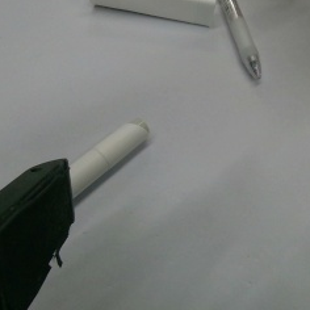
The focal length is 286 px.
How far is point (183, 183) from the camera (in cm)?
13.9
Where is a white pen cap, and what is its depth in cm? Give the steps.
Position in the image: (111, 153)
Edge pixels: (97, 145), (113, 166)
Span in the image = √((113 − 97)² + (166 − 145)²) = 26 px
Physical span ≈ 1.2 cm
Distance = focal length × physical span / span in the image = 286 × 1.2 / 26 = 13.2 cm
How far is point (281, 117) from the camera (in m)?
0.168
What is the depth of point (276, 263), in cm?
12.2
